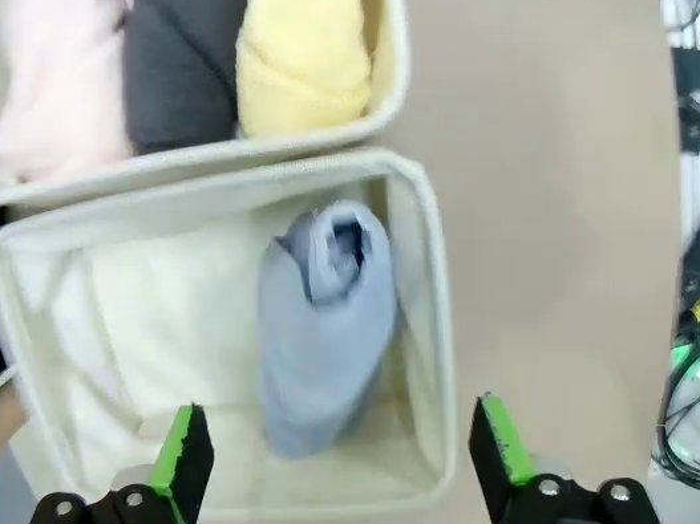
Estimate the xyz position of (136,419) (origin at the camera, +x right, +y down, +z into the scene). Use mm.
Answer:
(-191, 140, 385)

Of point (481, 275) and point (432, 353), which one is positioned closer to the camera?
point (432, 353)

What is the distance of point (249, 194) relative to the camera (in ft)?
0.822

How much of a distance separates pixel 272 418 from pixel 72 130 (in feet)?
0.758

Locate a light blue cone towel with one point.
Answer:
(323, 317)

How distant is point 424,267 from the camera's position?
0.840 feet

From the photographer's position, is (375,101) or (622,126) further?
(622,126)

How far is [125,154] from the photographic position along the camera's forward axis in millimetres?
283

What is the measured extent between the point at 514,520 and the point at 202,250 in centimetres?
32.1

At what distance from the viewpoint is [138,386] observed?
387 mm

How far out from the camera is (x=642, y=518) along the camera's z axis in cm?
7.7

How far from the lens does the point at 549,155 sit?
1.200ft

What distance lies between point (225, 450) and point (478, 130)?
318mm

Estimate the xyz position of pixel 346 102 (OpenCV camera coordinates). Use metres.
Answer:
(-0.002, -0.094, 0.275)

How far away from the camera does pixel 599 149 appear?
0.367 m

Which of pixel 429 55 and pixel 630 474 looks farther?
pixel 630 474

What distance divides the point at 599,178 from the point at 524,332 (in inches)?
5.92

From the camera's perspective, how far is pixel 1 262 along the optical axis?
0.840 feet
